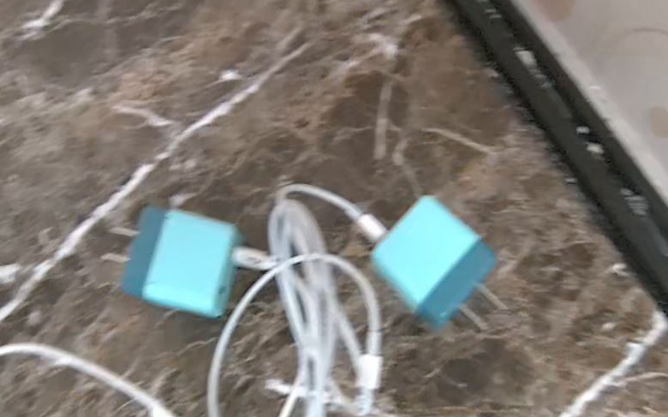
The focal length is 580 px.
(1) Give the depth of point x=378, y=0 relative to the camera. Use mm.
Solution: 336 mm.
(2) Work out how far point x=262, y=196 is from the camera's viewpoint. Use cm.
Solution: 30.3 cm.
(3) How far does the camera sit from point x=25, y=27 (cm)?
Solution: 34.3 cm.
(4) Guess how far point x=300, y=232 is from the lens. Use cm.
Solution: 28.9 cm.
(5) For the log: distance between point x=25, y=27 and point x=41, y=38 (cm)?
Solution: 1.2 cm.
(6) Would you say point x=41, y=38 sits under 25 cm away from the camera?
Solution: No.
